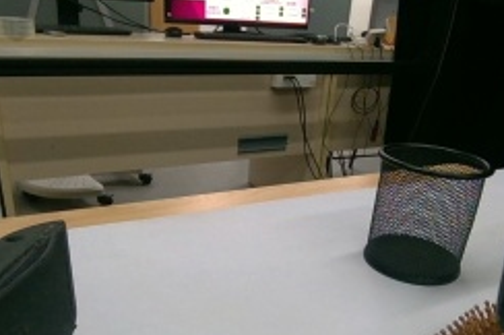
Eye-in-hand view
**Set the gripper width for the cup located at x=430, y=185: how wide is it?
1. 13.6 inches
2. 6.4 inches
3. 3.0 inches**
3

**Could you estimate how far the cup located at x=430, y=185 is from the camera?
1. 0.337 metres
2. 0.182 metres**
1

